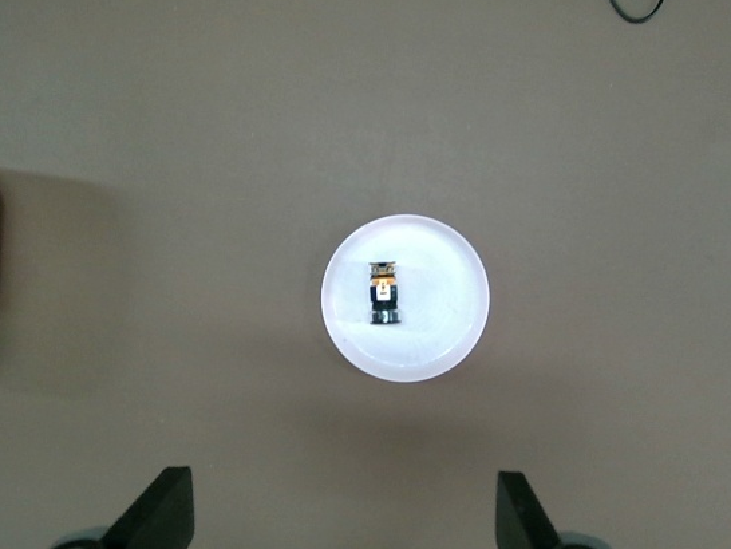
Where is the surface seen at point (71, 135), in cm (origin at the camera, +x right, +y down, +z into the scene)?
(-33.7, -15.8, 60.8)

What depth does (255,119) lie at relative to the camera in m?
0.592

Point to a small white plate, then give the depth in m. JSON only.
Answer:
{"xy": [441, 314], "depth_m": 0.578}

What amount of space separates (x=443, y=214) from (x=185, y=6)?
37.1cm

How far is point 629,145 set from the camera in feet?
1.849

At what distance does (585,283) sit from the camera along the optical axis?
57.3cm

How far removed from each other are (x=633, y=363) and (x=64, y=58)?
0.733 meters

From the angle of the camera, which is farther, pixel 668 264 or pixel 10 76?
pixel 10 76

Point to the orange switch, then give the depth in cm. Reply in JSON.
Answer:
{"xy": [383, 295], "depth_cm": 56.4}

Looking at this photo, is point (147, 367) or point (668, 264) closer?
point (668, 264)

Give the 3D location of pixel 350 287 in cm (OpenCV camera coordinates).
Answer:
(-1.7, 1.5, 58.2)

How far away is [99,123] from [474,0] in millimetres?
442

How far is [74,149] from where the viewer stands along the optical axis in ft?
1.997

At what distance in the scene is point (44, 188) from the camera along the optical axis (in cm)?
61.3

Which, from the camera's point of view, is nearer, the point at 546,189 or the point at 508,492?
the point at 508,492

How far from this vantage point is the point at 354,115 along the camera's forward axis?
1.917 ft

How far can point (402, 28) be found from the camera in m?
0.577

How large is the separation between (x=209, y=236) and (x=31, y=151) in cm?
22.9

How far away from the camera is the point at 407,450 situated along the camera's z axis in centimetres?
59.5
